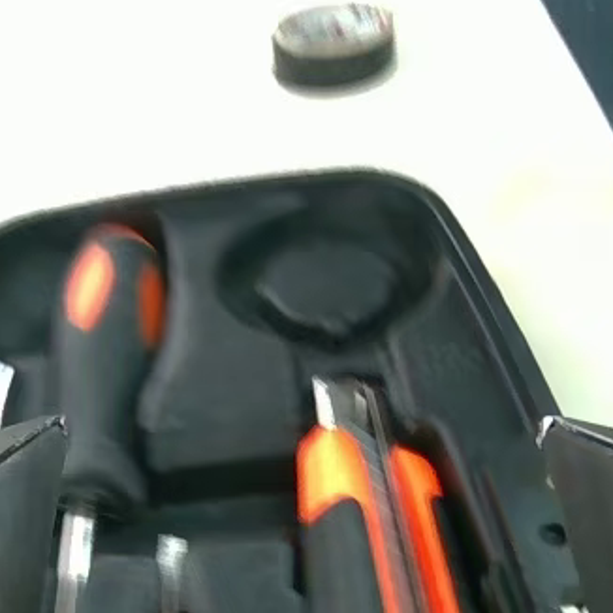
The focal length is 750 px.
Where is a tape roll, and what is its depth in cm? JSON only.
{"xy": [335, 40], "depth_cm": 29.1}
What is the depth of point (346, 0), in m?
0.314
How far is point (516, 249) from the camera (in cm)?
21.6
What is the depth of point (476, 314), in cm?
16.7
